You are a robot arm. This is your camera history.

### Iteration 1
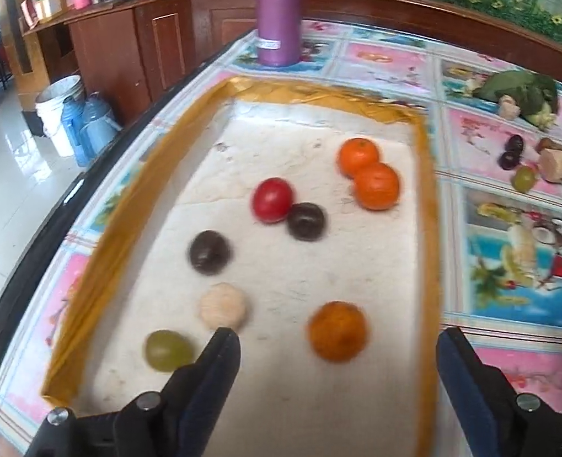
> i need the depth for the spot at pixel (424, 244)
0.199 metres

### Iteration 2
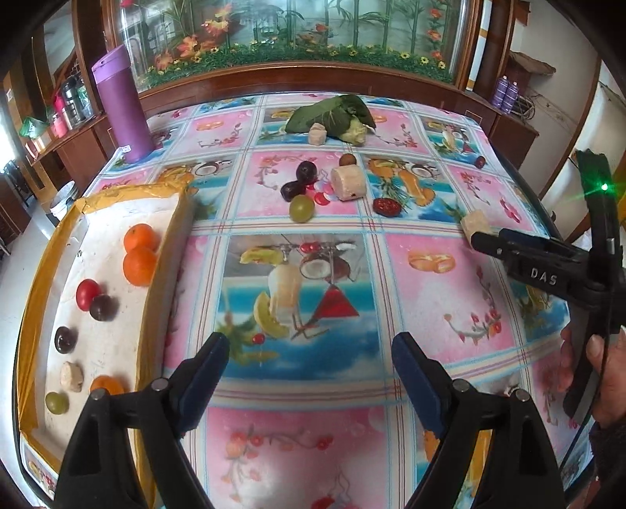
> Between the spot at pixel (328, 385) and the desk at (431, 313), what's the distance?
0.100 metres

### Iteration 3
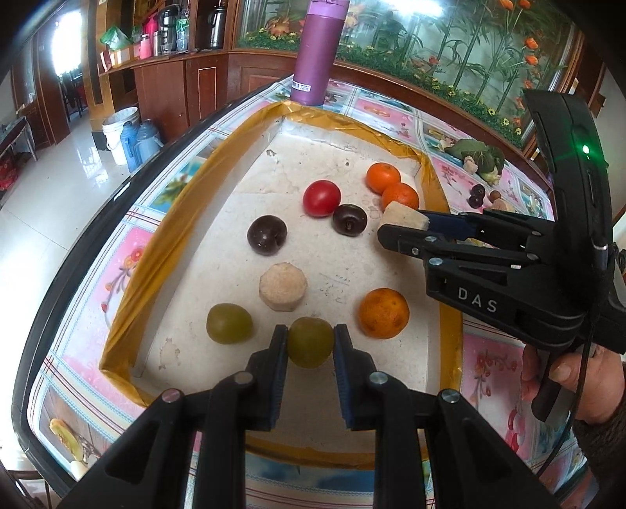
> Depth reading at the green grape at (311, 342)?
0.107 metres
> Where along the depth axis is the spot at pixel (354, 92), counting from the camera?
0.408 metres

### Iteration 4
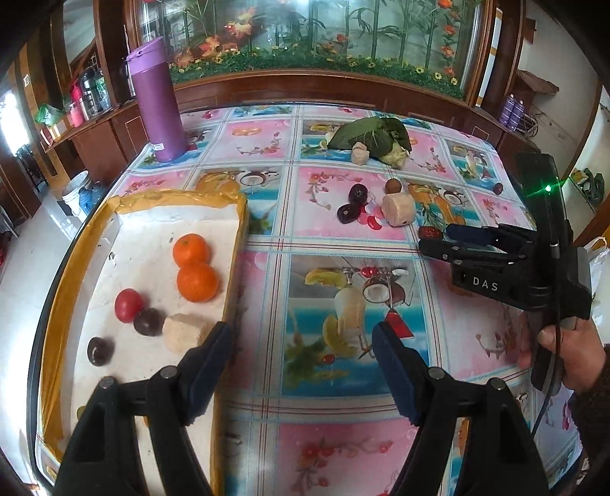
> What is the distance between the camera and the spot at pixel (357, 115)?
0.380 metres
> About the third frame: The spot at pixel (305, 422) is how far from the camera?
0.115 metres

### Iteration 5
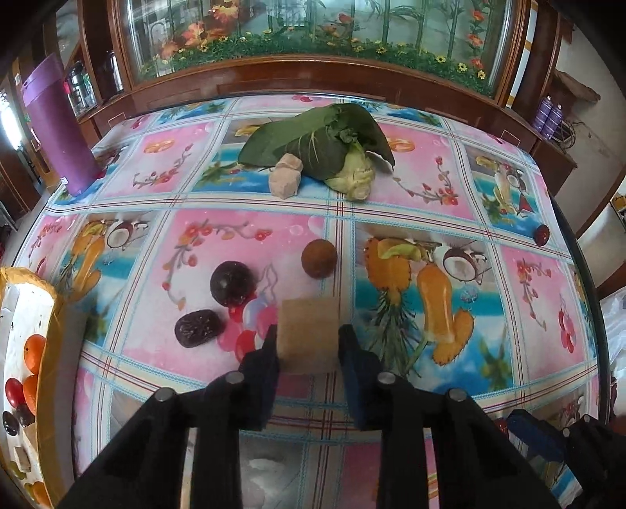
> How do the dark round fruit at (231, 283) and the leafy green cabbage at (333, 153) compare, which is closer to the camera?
The dark round fruit
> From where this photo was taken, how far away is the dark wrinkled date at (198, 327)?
0.116 metres
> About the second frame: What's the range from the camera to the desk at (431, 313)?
0.177 metres
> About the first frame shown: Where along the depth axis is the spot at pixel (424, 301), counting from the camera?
0.179 metres
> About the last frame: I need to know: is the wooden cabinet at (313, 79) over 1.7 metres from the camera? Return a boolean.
False
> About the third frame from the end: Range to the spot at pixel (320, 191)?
0.179 metres
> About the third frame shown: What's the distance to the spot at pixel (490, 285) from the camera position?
0.075 metres
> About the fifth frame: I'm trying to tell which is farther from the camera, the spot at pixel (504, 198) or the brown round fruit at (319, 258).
The spot at pixel (504, 198)
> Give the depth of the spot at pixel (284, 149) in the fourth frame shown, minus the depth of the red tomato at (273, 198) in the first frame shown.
0.108 metres
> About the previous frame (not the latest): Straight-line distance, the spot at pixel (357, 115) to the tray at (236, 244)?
0.374 metres
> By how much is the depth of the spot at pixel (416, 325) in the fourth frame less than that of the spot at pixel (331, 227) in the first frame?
0.052 metres
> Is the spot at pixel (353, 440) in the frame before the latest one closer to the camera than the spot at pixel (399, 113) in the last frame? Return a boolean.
True
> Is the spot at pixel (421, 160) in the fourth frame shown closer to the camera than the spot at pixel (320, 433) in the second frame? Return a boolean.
False
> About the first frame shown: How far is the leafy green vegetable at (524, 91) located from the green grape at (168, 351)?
0.480 metres
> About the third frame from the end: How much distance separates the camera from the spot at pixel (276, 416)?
0.068 metres
